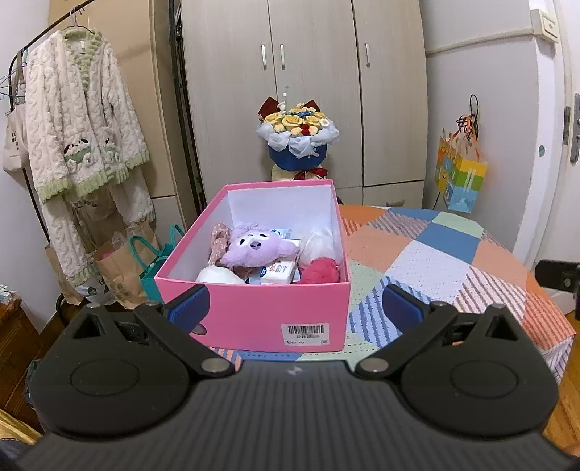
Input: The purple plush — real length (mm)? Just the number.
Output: 96
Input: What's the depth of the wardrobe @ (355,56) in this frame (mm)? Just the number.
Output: 943
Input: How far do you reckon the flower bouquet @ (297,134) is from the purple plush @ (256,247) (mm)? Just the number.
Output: 538
